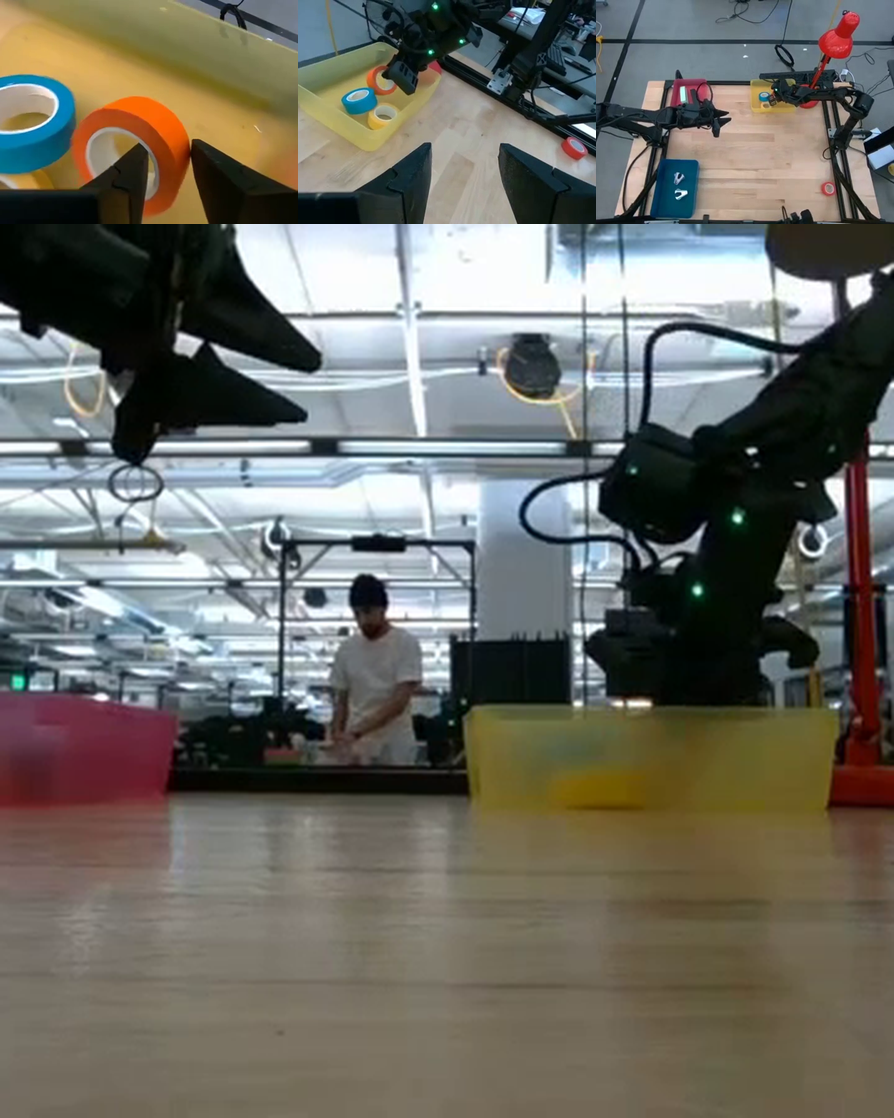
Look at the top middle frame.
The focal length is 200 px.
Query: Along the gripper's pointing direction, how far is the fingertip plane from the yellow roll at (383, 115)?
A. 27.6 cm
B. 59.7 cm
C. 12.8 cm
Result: A
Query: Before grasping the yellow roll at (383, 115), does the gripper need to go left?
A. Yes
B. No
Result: A
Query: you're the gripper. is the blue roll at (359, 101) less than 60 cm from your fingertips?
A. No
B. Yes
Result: B
